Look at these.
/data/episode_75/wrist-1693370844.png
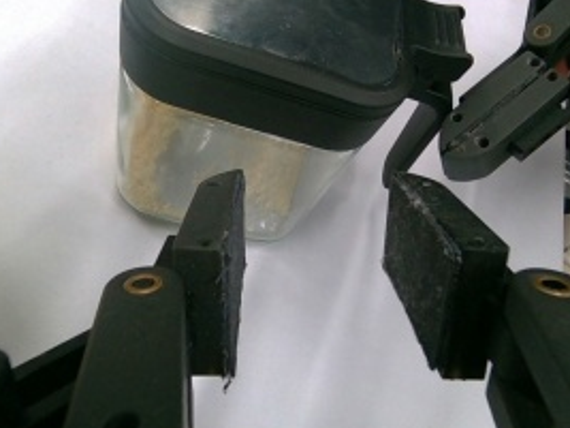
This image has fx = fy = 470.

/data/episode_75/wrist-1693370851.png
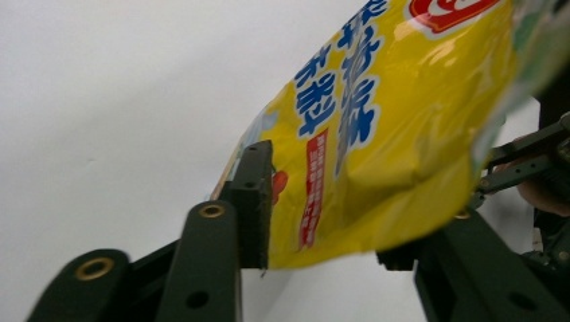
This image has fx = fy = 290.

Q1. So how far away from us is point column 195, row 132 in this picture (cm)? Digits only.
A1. 22.4

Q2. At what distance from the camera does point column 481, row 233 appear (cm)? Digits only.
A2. 6.3

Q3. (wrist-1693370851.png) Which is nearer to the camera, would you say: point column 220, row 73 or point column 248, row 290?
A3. point column 248, row 290

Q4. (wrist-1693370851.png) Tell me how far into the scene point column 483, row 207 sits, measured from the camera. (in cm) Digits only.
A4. 30.0

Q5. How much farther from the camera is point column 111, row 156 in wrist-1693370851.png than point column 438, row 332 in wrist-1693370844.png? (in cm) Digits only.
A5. 11.2

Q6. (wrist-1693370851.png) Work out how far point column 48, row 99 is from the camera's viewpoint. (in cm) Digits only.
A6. 19.6

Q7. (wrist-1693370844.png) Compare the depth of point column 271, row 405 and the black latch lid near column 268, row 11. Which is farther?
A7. point column 271, row 405

